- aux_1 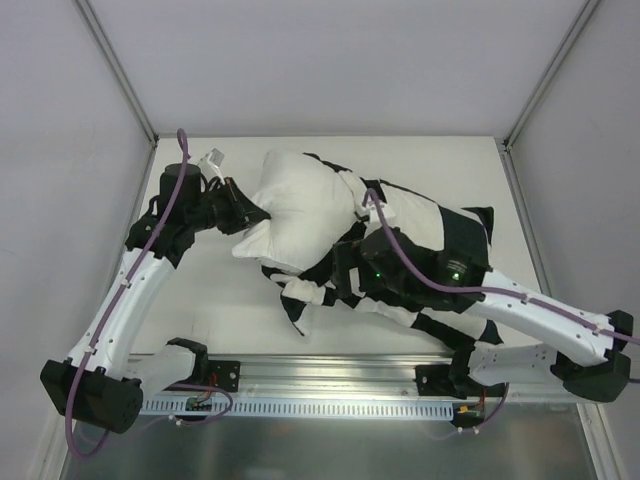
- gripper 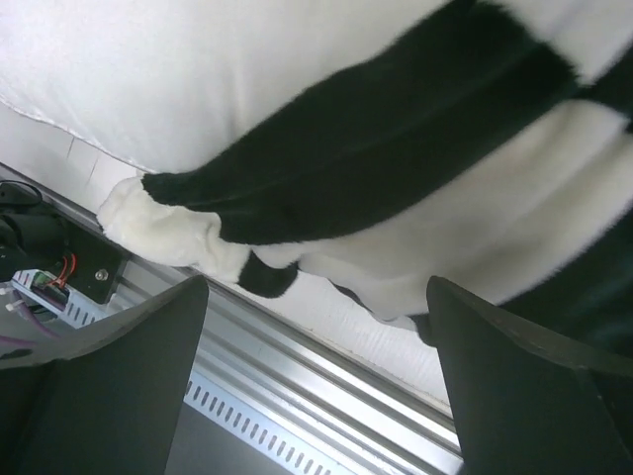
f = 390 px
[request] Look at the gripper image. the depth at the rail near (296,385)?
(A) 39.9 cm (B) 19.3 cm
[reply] A
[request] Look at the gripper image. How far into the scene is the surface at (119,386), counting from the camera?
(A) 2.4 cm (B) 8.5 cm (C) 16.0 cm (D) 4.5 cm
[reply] B
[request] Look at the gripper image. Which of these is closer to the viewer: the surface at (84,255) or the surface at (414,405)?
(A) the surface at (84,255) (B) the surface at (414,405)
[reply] B
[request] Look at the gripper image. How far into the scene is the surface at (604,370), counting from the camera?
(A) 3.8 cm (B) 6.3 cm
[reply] B
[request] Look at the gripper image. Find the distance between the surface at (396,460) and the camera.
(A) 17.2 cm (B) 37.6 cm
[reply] B
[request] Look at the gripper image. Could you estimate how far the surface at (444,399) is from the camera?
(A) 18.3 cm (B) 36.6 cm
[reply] B
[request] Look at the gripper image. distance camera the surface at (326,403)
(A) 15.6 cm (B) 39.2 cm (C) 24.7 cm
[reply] B
